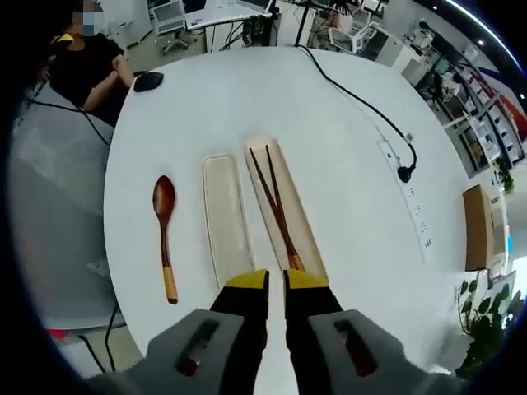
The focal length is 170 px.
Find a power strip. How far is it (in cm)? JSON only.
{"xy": [408, 191], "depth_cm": 29.3}
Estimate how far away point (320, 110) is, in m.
0.331
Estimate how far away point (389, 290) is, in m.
0.218
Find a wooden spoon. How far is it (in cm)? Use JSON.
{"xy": [163, 199], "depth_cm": 21.3}
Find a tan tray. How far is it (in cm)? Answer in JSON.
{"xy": [231, 253], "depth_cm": 21.4}
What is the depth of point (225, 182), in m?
0.247
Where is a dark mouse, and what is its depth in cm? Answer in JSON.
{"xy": [149, 81], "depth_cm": 29.7}
